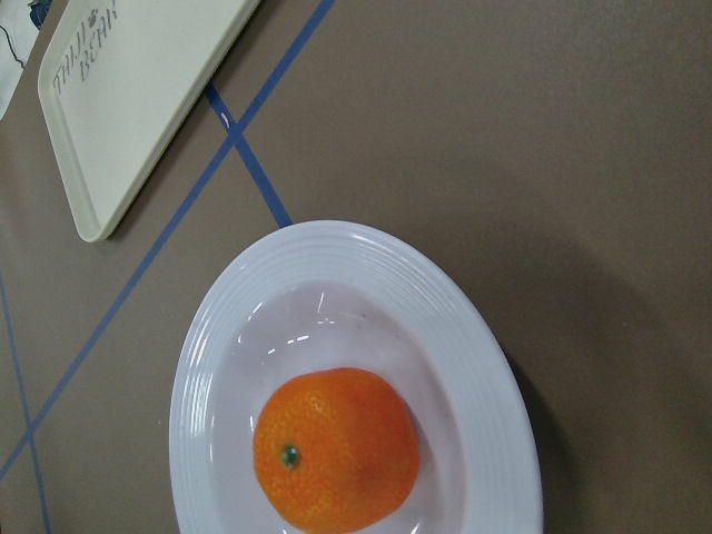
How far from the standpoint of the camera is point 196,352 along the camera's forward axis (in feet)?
0.99

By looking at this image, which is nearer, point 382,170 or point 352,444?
point 352,444

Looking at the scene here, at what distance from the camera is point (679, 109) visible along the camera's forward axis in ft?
0.62

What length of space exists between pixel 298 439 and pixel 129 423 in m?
0.26

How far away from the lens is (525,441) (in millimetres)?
180

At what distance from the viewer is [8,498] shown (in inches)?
21.53

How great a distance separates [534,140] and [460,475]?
0.14 metres

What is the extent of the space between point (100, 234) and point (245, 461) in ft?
0.83

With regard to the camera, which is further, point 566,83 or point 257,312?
point 257,312

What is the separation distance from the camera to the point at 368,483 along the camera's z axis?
205 millimetres

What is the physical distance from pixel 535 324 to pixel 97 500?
0.40 m

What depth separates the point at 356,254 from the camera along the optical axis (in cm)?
23.5

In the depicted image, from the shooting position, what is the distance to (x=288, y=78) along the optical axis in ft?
1.07

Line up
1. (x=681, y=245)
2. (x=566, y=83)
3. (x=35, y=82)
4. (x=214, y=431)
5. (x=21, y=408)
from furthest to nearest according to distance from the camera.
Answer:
(x=35, y=82) > (x=21, y=408) > (x=214, y=431) > (x=566, y=83) > (x=681, y=245)

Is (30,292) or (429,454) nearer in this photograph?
(429,454)

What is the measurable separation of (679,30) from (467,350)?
0.14 metres

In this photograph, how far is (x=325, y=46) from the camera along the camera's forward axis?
0.31m

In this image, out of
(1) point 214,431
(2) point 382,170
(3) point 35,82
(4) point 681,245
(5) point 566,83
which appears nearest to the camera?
(4) point 681,245

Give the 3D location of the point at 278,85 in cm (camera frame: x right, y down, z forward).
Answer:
(-5.1, -11.6, 33.1)

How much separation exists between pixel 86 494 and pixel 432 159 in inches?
16.23

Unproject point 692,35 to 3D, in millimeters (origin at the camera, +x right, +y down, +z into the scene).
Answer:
(124, -86, 190)

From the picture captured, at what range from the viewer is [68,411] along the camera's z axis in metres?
0.47

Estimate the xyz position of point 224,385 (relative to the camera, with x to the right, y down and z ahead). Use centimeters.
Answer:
(-7.6, 6.9, 29.5)
